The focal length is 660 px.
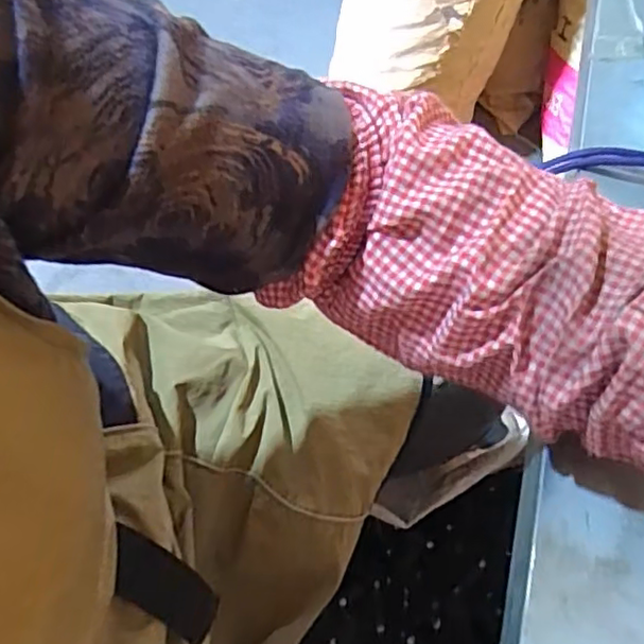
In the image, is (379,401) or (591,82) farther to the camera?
(379,401)

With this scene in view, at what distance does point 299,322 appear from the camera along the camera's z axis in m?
0.532

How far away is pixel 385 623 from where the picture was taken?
628 millimetres

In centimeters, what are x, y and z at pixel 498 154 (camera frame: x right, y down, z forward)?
(7.7, -7.3, 27.6)

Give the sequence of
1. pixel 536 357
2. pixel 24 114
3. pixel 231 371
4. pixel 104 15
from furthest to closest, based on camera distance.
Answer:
pixel 231 371 → pixel 536 357 → pixel 104 15 → pixel 24 114

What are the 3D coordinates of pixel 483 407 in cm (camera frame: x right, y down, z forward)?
(14.6, 7.3, 59.3)

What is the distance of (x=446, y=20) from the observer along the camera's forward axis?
1.130m

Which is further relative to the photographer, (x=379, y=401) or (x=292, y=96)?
(x=379, y=401)

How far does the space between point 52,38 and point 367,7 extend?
1115mm

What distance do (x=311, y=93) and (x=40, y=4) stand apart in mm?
106

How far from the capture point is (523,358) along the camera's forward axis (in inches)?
10.73

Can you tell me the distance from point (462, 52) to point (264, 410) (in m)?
0.949

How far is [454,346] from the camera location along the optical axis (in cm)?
28.6

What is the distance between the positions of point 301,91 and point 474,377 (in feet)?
0.494

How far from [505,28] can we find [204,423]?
3.334 feet

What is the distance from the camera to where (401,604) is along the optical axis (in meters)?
0.634

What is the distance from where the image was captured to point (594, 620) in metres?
0.287

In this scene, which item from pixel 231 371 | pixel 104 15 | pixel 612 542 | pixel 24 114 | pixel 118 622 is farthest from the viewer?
pixel 231 371

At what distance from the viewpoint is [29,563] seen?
247 millimetres

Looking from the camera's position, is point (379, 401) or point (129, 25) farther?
point (379, 401)

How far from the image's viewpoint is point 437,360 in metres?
0.296

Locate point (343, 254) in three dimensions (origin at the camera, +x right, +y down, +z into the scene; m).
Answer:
(0.010, -0.032, 0.296)

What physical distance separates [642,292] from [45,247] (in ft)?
0.711
